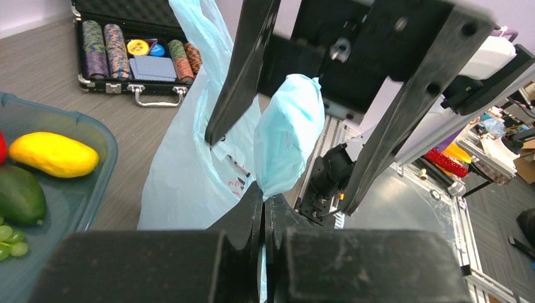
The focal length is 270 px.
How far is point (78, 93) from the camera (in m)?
0.55
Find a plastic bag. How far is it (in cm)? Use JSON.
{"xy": [288, 129], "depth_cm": 10.5}
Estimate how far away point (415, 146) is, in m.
0.83
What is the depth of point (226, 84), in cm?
15.6
